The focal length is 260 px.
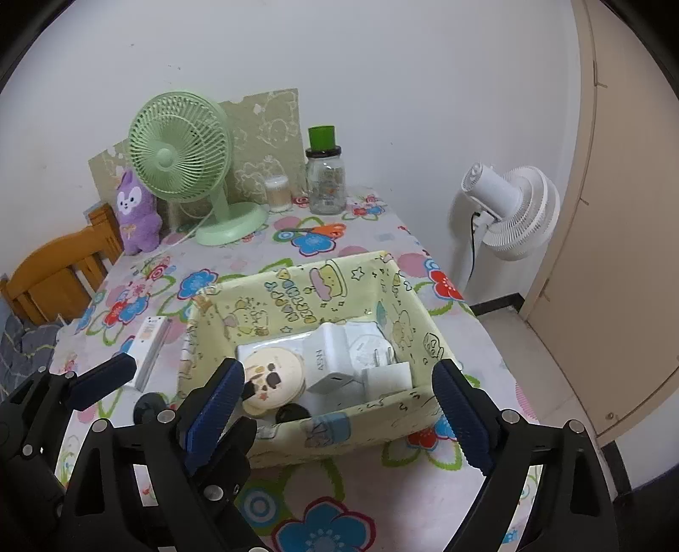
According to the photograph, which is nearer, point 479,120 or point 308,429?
point 308,429

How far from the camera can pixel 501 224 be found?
0.58 metres

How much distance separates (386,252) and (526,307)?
1277 millimetres

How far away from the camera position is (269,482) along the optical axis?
0.18 meters

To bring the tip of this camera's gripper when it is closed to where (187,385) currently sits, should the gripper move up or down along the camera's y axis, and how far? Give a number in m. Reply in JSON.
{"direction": "down", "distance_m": 0.033}

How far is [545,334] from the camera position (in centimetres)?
100.8

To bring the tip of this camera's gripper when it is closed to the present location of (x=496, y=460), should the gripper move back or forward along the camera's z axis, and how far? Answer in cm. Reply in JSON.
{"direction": "back", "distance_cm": 7.7}

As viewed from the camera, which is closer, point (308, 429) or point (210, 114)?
point (308, 429)

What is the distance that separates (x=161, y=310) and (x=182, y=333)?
0.09 metres

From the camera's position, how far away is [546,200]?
1.473 feet

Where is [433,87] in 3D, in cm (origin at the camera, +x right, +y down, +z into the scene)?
(24.9, -52.5, 48.7)

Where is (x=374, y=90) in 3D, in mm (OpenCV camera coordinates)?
(90, -480, 485)

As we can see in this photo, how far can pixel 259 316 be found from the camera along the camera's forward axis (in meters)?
0.26

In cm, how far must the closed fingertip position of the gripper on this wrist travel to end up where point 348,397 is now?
12.8

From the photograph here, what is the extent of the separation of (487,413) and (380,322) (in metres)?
0.21

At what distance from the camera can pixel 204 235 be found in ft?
1.63

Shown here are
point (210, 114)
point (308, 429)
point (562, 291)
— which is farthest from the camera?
point (562, 291)

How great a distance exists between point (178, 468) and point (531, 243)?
0.71 meters

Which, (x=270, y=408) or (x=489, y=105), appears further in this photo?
(x=489, y=105)

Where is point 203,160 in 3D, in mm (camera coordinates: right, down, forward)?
(-217, -211, 345)

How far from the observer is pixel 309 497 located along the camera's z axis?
6.77 inches

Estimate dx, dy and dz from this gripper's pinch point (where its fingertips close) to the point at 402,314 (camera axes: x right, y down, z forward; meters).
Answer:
(0.056, -0.017, 0.094)

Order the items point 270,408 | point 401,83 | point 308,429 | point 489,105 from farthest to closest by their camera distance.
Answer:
point 489,105 > point 401,83 > point 270,408 > point 308,429

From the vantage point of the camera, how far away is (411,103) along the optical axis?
1.693ft

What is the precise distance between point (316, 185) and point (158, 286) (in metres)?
0.37

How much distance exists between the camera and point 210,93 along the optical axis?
412 millimetres

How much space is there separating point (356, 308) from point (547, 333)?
127.0 centimetres
